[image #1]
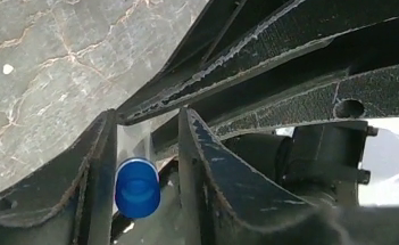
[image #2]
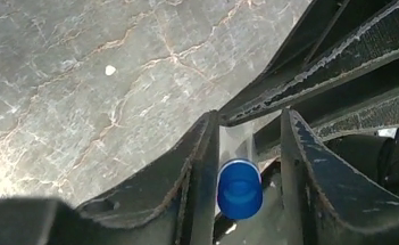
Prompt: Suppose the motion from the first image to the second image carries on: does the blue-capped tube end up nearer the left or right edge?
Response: Right.

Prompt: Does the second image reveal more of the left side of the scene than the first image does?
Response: Yes.

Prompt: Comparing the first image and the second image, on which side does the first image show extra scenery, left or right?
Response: Right.

